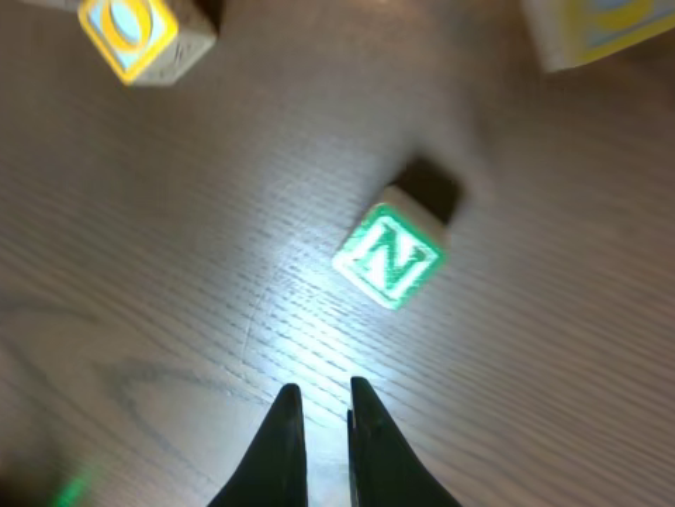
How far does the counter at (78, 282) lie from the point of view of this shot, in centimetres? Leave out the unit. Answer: 22.9
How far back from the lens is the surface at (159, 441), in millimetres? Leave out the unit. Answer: 253
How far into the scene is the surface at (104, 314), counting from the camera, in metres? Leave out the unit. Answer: 0.232
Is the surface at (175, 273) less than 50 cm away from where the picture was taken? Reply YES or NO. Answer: YES.
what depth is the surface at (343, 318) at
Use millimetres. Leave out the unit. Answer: 204
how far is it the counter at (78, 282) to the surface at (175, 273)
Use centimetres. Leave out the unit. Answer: 5.9
